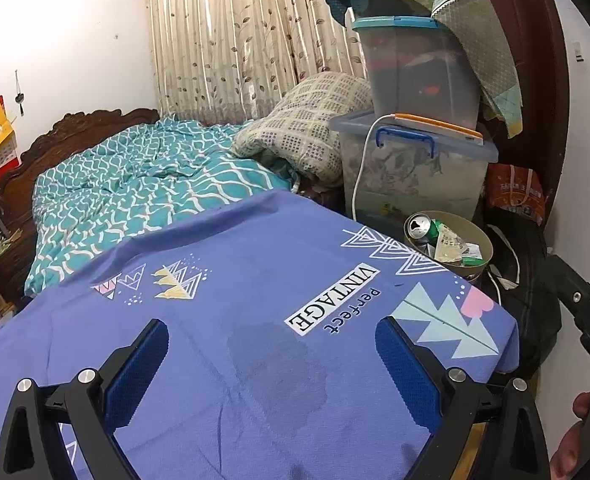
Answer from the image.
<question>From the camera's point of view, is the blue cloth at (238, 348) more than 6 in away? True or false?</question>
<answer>True.</answer>
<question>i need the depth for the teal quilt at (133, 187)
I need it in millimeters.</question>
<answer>Roughly 965 mm.</answer>
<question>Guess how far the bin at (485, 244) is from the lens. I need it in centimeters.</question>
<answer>Roughly 46.1 cm.</answer>
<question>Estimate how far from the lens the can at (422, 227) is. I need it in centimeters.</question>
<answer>Roughly 48.2 cm.</answer>
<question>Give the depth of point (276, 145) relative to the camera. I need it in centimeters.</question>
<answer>Roughly 75.1 cm.</answer>
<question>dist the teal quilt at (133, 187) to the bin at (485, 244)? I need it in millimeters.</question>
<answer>Roughly 1261 mm.</answer>
